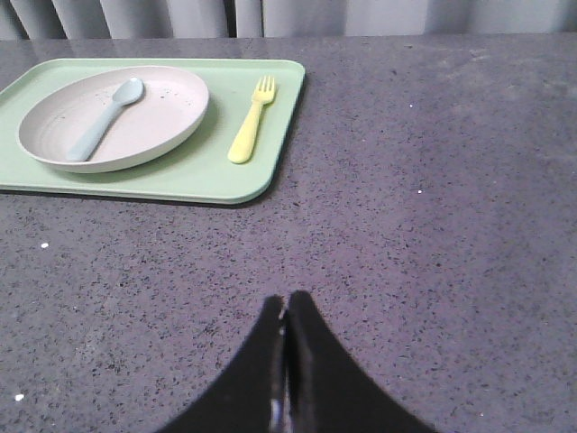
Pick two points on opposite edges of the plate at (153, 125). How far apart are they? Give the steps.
True span ≈ 19.1 cm
Edge pixels: (19, 144), (208, 96)
Span in the image = √((208 − 19)² + (144 − 96)²) = 195 px
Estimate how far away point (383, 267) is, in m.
0.33
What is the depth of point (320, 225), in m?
0.36
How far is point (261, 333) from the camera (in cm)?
9.1
